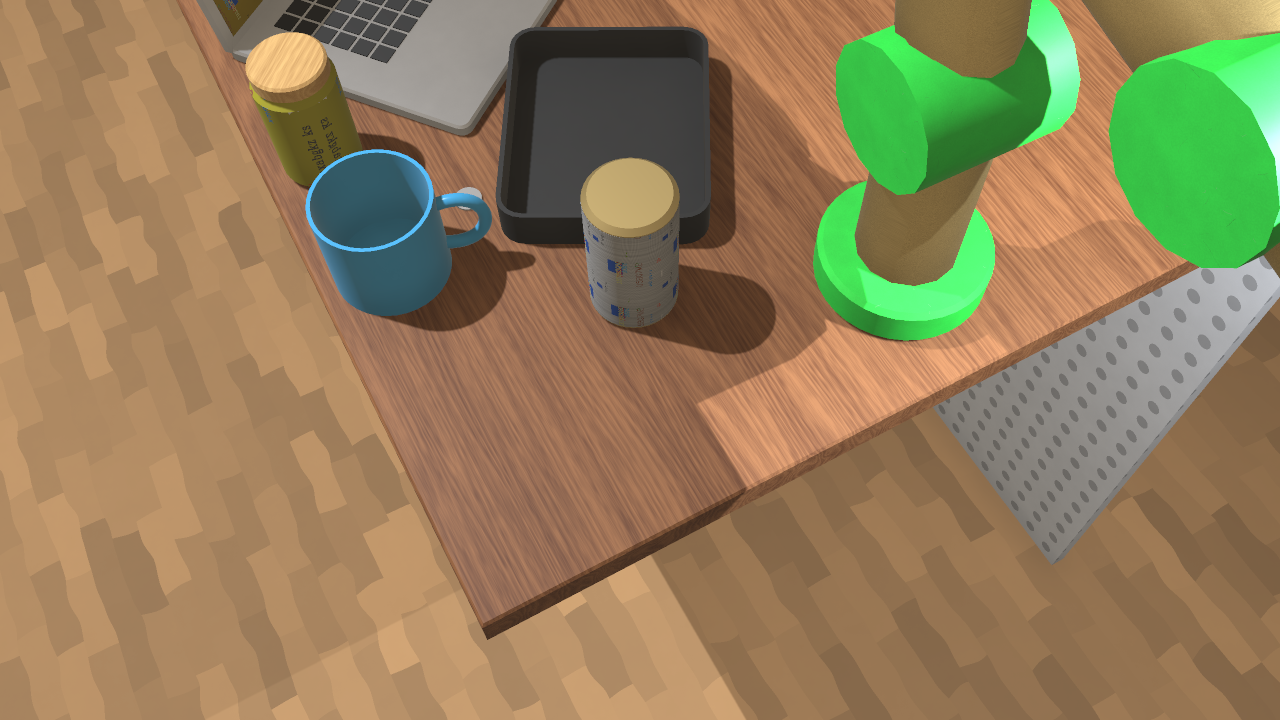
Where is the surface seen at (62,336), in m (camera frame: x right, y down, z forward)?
(-0.926, -0.038, 1.908)

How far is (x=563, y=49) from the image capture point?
100.1 centimetres

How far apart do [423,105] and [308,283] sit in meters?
1.04

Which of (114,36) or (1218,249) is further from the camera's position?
(114,36)

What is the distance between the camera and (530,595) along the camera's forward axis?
2.555 feet

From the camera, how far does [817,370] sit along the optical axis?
0.86m

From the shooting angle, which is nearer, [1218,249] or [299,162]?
[1218,249]

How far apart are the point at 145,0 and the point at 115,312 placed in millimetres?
711

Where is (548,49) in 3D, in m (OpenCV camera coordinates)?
(-0.077, -0.261, 1.001)

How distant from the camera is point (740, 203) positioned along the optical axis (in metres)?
0.93

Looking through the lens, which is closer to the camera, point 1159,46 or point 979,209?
point 1159,46

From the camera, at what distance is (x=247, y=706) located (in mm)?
1610

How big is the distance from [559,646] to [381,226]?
88.0 centimetres

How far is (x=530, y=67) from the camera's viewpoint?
100.4cm

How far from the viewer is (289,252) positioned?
1.98 metres

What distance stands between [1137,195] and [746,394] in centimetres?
34.2

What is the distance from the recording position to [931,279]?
0.85m
